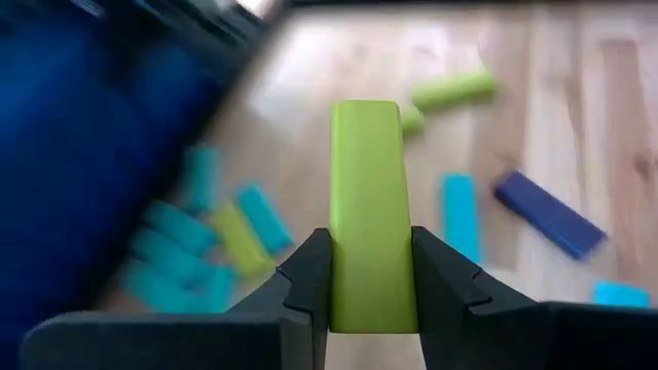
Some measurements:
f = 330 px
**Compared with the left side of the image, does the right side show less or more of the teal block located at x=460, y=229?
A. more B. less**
A. more

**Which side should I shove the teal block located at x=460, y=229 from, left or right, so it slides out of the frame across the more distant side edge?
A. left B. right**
B. right

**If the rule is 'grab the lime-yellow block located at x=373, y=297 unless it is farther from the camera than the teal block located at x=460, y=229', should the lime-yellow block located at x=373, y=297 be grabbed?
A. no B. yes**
B. yes

